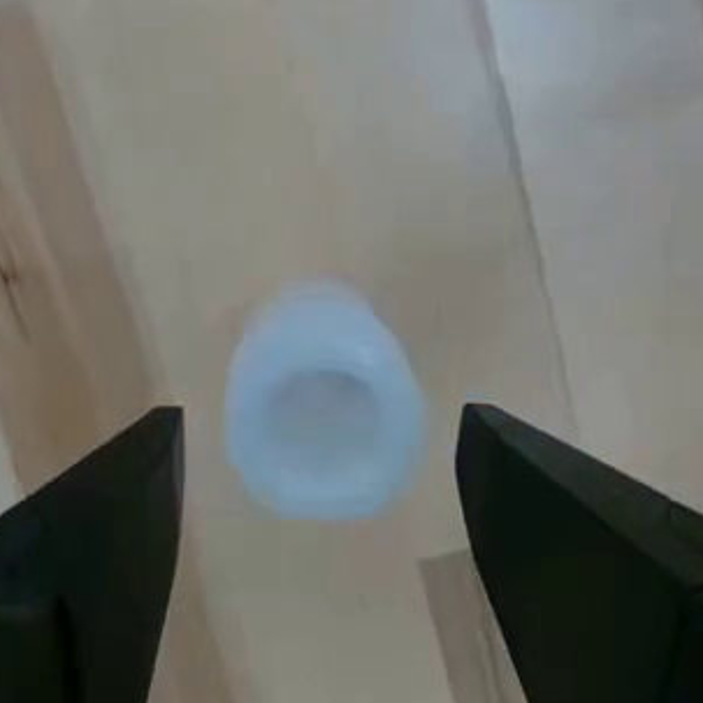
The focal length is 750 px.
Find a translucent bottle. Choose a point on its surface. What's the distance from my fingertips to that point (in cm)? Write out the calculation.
Where the fingertips would meet: pixel (328, 439), depth ~ 10.9 cm
Translucent bottle: pixel (312, 404), depth ~ 11.8 cm
Forward = object depth - fingertip depth = 11.8 - 10.9 = 0.9 cm
Right of the fingertips ~ -0.2 cm
Down from the fingertips ~ -0.4 cm
Straight-line distance = sqrt(forward**2 + right**2 + down**2) = sqrt(0.9**2 + (-0.2)**2 + (-0.4)**2) = 1.0 cm
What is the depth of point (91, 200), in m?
0.172
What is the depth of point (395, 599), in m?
0.187
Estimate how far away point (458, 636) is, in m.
0.188
